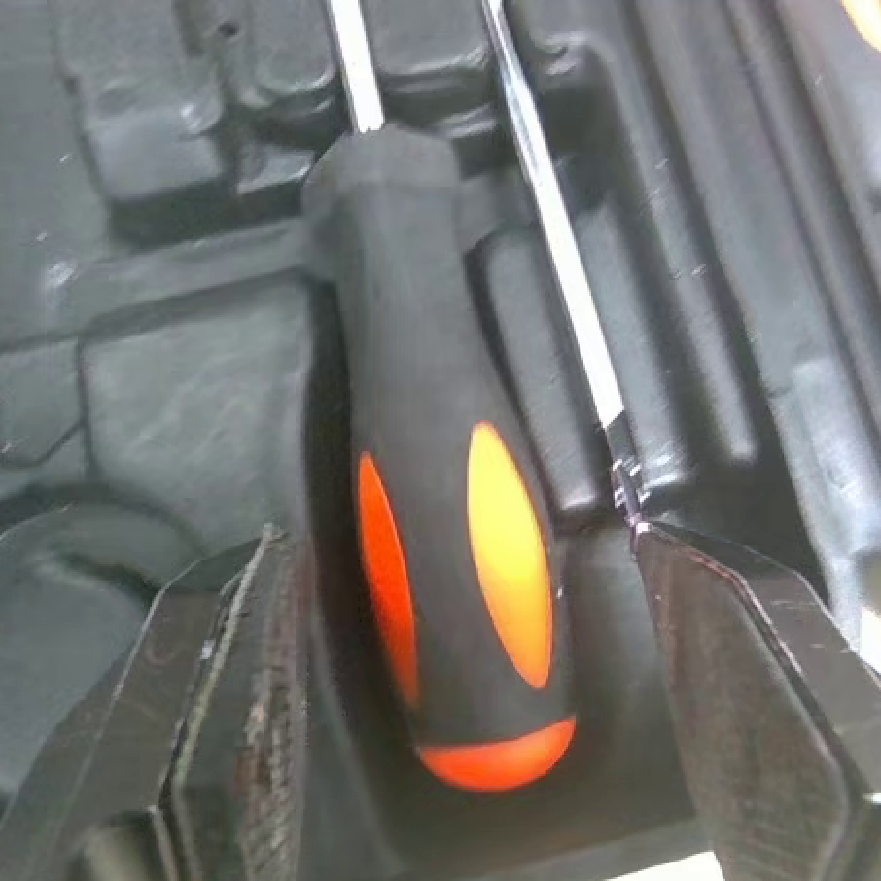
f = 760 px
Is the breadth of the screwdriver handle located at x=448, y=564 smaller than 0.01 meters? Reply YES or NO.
NO
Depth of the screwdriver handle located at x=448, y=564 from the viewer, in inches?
It's roughly 3.8 inches from the lens.
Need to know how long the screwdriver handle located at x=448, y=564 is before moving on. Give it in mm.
Roughly 91 millimeters at its longest.
